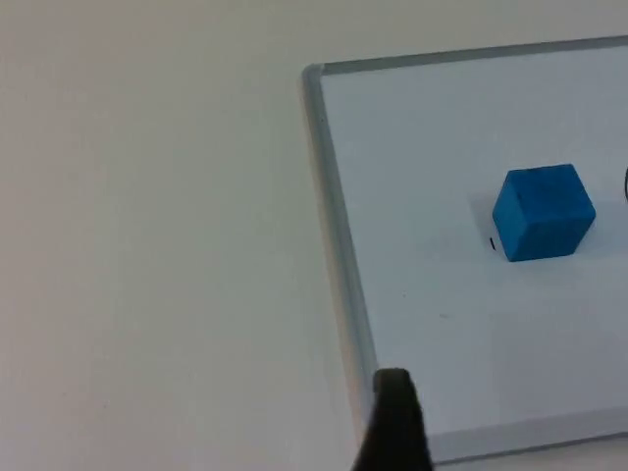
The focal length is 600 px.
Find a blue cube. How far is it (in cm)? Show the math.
Location: (544, 212)
Edges: (493, 218), (593, 206)
Apparent size = √((593 - 493)² + (218 - 206)²) = 101 px
Real size ≈ 7.4 cm
Distance from the camera = focal length × real size / apparent size = 600 × 7.4 / 101 = 44.0 cm
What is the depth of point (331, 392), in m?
0.39
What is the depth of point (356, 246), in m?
0.46
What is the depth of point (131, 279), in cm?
44.5
